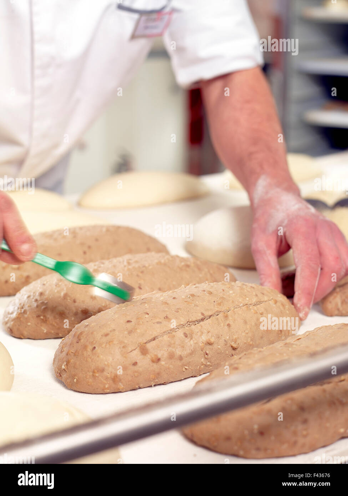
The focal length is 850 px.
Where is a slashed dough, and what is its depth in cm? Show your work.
Pixel: (142, 189)
Endpoints: (81, 196), (203, 183)
Size in the image = sqrt((203 - 81)^2 + (196 - 183)^2) = 123 px
True size ≈ 20.0 cm
Depth = focal length * true size / size in the image = 850 * 20.0 / 123 = 138.2 cm
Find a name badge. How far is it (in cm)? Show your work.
Pixel: (152, 25)
Endpoints: (131, 35), (172, 13)
Size in the image = sqrt((172 - 131)^2 + (35 - 13)^2) = 47 px
True size ≈ 6.8 cm
Depth = focal length * true size / size in the image = 850 * 6.8 / 47 = 123.0 cm
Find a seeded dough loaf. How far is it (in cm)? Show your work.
Pixel: (168, 335)
Endpoints: (55, 367), (289, 304)
Size in the image = sqrt((289 - 55)^2 + (367 - 304)^2) = 242 px
True size ≈ 25.3 cm
Depth = focal length * true size / size in the image = 850 * 25.3 / 242 = 88.9 cm
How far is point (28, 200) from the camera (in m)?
1.258
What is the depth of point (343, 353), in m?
0.749
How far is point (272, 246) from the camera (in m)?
1.027
